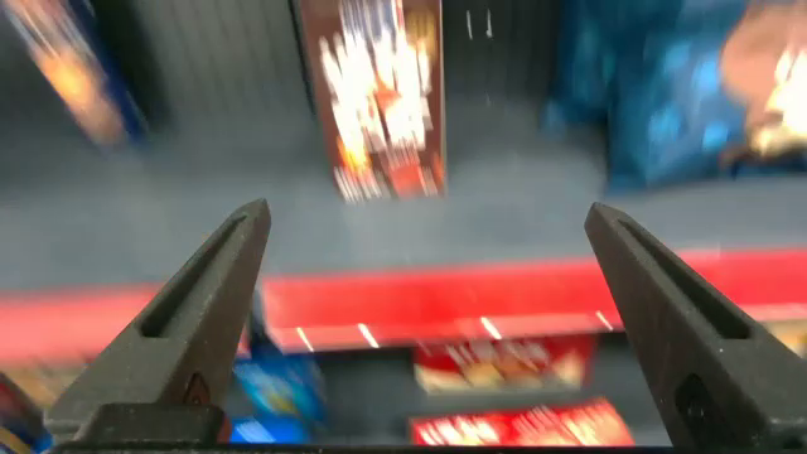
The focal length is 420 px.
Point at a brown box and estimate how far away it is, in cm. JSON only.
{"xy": [373, 38], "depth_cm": 26.4}
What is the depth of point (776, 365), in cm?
7.0
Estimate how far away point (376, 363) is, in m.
0.624
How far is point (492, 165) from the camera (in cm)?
34.1
